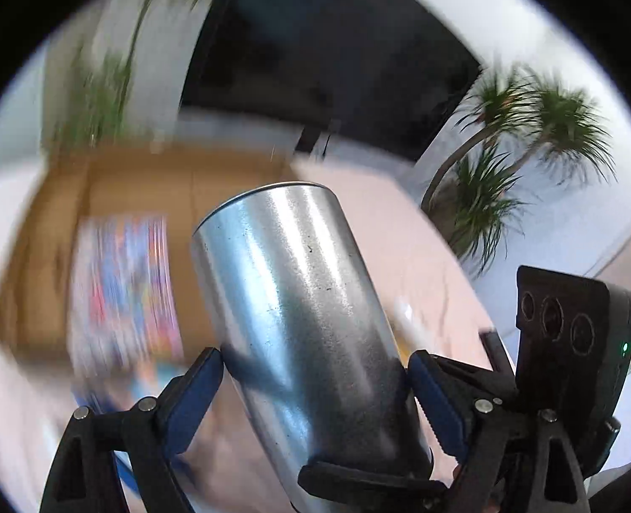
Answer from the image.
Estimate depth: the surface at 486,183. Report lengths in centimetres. roughly 103.9 centimetres
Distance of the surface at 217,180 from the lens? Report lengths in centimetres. roughly 44.8 centimetres
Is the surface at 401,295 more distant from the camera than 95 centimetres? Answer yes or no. no
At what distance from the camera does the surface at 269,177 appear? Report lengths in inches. roughly 19.6 inches
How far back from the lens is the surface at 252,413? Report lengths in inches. roughly 3.7 inches
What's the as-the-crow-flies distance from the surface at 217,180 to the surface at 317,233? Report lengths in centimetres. roughly 41.4 centimetres
